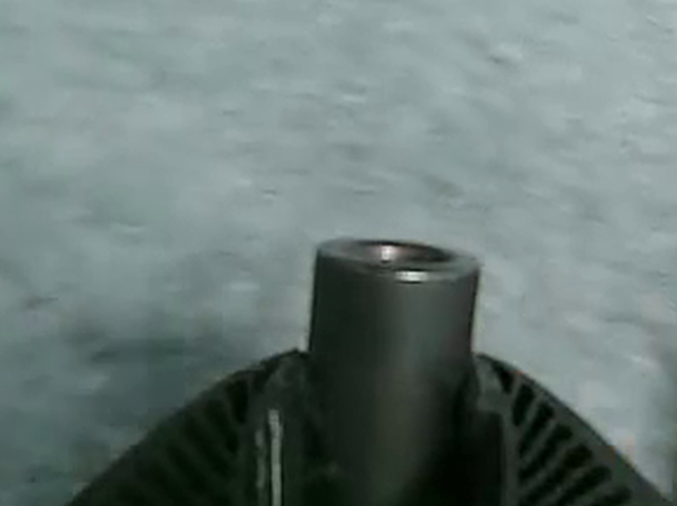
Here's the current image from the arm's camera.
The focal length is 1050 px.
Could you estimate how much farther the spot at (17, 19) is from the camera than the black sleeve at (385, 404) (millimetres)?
197 millimeters
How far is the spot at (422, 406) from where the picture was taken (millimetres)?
121 millimeters
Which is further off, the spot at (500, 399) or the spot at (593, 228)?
the spot at (593, 228)
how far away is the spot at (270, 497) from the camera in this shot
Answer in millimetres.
115 millimeters
